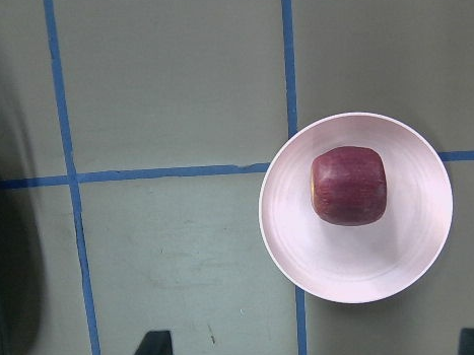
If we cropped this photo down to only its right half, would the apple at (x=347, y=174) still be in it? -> yes
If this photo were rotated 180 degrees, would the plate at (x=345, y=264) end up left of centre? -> yes
